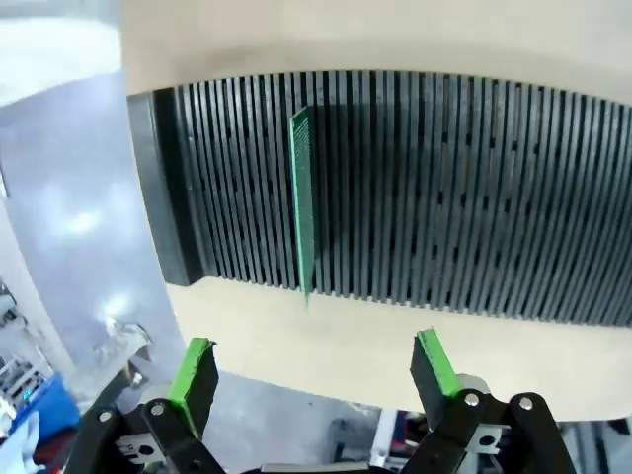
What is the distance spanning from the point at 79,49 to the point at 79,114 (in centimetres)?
38.9

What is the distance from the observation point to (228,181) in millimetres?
283

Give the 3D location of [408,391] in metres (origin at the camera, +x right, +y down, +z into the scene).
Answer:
(0.100, 0.160, 0.353)

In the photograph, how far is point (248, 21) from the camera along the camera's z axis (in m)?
0.239

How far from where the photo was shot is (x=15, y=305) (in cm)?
234.9

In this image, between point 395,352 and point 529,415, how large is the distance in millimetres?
251

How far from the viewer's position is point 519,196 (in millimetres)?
219

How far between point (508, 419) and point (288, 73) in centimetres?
23.4

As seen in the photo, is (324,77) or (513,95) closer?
(513,95)

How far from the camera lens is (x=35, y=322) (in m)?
2.483

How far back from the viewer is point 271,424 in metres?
1.922

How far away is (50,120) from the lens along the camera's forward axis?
1560 mm

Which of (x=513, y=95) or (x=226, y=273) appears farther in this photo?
(x=226, y=273)

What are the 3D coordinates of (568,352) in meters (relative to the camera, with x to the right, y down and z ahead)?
(0.232, 0.100, 0.260)

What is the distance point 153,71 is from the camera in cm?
28.1

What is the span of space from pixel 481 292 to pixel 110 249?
2.063m

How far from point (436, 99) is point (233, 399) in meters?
2.088

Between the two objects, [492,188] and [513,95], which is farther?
[492,188]

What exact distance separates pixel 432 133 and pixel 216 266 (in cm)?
22.2

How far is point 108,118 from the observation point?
1439 millimetres

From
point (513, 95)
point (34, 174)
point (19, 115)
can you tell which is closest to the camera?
point (513, 95)

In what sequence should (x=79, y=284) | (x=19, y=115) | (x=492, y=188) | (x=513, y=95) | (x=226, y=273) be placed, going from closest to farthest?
(x=513, y=95)
(x=492, y=188)
(x=226, y=273)
(x=19, y=115)
(x=79, y=284)

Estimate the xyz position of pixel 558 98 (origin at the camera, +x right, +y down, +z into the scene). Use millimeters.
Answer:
(156, -93, 179)
